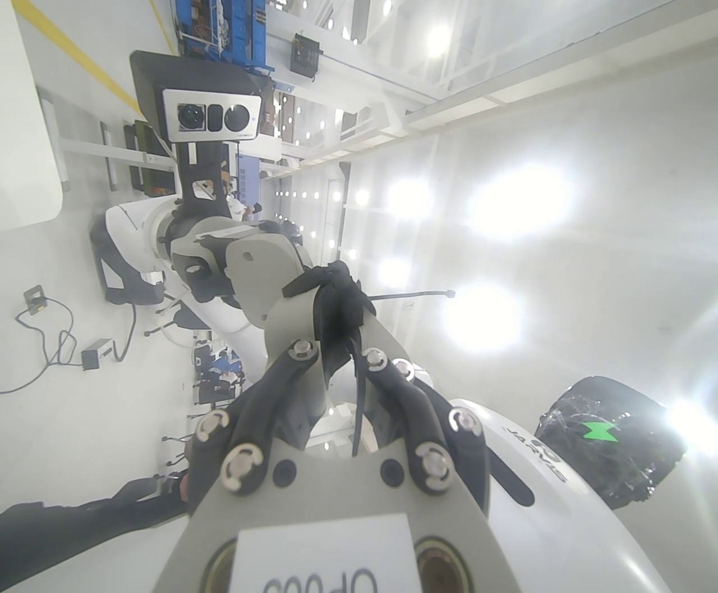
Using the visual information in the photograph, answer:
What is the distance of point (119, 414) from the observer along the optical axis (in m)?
1.981

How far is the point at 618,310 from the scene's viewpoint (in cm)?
353.7

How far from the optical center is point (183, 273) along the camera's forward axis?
17.0 cm

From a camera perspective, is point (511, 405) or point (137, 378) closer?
point (137, 378)

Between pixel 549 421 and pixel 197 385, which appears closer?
pixel 549 421

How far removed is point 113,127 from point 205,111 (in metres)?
2.834

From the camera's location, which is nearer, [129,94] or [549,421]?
[549,421]

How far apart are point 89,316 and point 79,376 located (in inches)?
14.65

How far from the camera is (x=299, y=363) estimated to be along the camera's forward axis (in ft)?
0.295

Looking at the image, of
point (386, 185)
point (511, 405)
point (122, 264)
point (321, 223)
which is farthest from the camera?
point (321, 223)

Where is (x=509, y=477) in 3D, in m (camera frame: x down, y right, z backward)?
(0.207, 0.186, -0.284)

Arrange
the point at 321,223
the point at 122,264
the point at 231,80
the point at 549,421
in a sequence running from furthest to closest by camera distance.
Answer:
the point at 321,223
the point at 122,264
the point at 549,421
the point at 231,80

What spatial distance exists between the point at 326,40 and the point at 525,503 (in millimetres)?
6594

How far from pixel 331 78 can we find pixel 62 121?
16.953 feet

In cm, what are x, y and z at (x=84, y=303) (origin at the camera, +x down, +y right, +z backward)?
(5.5, -163.5, -157.0)

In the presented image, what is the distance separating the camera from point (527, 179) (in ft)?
13.706

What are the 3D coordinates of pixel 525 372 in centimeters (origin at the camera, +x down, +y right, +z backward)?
(132.3, 307.4, -426.2)

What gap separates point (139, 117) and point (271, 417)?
3.696m

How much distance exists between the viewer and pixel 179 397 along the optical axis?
3.640 meters

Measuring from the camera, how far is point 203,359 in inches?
174.67

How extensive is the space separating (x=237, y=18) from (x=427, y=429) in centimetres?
646.9

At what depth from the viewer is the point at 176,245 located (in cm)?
17.1

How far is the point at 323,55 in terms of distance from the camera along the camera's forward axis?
4674 millimetres
